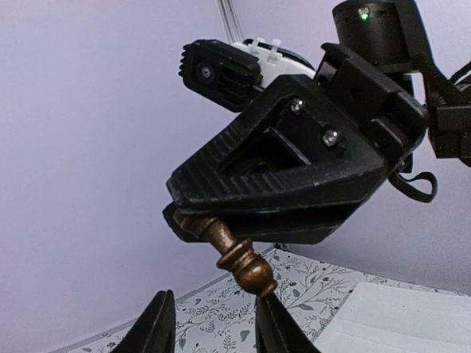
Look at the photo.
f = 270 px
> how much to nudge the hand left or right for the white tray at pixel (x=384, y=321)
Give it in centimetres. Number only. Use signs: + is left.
-28.3
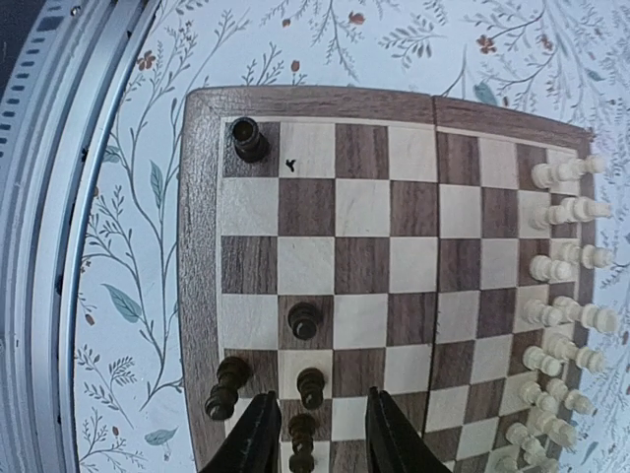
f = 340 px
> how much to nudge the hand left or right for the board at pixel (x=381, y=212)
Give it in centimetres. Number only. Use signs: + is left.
-3.4
